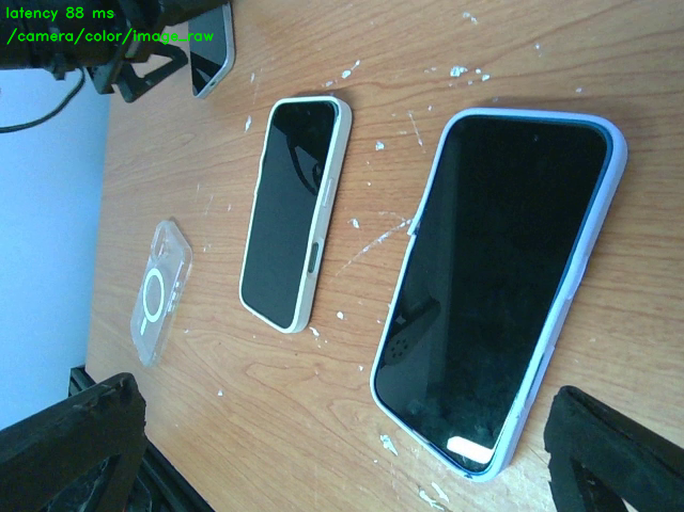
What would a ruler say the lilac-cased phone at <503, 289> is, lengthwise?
It's about 15.1 centimetres long.
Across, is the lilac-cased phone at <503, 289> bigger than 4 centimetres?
Yes.
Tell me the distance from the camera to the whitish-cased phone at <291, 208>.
Approximately 27.2 centimetres.
